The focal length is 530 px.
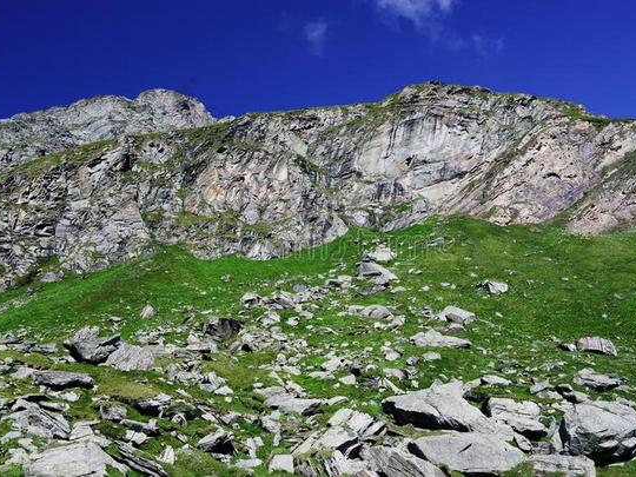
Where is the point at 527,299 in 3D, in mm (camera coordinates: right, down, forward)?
(20811, 6104, 52422)

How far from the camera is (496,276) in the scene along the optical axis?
2333 inches

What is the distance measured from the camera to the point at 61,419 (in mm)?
21609

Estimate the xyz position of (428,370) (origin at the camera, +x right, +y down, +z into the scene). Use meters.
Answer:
(7.60, 9.11, 36.49)

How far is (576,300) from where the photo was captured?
51137mm

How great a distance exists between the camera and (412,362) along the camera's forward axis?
3761 centimetres

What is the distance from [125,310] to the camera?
198ft

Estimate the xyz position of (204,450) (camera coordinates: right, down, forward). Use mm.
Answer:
(-4762, 8895, 22392)

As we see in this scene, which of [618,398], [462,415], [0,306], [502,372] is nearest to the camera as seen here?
[462,415]

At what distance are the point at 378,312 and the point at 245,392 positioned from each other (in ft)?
67.7

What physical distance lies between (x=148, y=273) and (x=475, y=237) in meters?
45.8

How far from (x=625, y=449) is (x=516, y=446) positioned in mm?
4672

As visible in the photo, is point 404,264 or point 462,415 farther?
point 404,264

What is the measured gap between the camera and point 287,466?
2164 cm

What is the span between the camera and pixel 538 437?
25.7 meters

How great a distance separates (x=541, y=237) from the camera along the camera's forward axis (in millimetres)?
74253

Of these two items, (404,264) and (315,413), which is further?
(404,264)

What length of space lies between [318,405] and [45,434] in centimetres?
1401

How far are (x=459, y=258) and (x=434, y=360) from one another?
30966 millimetres

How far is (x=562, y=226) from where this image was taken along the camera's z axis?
7876 cm

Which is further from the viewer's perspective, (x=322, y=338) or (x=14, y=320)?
(x=14, y=320)

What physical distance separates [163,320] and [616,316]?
4368 cm

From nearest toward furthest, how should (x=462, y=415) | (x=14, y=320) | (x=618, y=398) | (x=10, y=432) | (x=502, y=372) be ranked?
(x=10, y=432), (x=462, y=415), (x=618, y=398), (x=502, y=372), (x=14, y=320)
